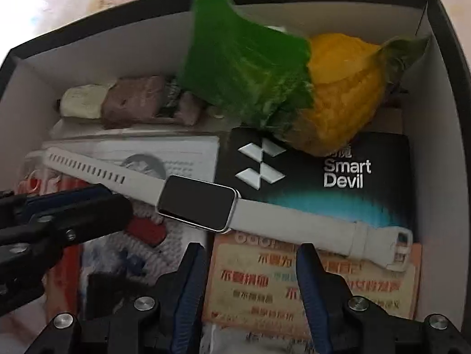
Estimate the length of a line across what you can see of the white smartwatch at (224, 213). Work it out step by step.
True span: about 2.3 cm
Edge pixels: (220, 233), (231, 187)
Span in the image = sqrt((231 - 220)^2 + (233 - 187)^2) = 47 px
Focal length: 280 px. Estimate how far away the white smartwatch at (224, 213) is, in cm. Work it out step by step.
Depth = focal length * true span / span in the image = 280 * 2.3 / 47 = 13.7 cm
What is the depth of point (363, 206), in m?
0.134
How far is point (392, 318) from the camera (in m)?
0.073
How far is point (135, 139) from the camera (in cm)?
17.1
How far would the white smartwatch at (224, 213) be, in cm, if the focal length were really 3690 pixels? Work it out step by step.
Depth = focal length * true span / span in the image = 3690 * 2.3 / 47 = 180.6 cm
